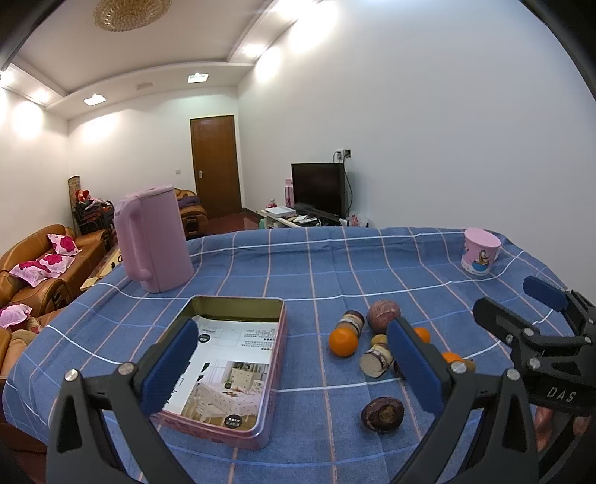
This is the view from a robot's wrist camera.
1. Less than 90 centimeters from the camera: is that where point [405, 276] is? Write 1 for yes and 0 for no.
1
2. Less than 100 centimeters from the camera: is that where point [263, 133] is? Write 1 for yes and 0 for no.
0
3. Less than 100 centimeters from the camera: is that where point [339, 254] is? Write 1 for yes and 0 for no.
1
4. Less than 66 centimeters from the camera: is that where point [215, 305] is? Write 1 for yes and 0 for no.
1
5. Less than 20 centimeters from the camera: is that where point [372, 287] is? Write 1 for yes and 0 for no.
0
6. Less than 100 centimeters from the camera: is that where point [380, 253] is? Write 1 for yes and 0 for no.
1
